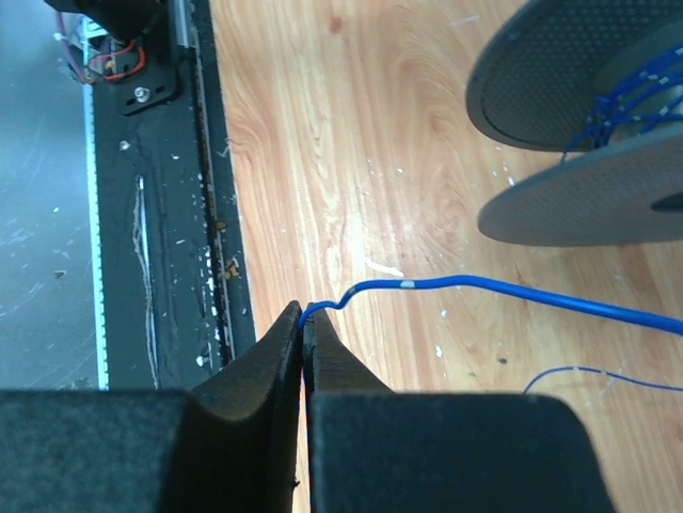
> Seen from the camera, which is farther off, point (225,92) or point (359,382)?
point (225,92)
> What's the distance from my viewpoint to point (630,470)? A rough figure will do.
around 0.27 m
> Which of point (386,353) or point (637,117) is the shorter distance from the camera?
point (637,117)
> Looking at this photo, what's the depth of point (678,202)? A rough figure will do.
around 0.20 m
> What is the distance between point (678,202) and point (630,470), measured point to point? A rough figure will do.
around 0.17 m
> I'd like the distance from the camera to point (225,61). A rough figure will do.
around 0.41 m
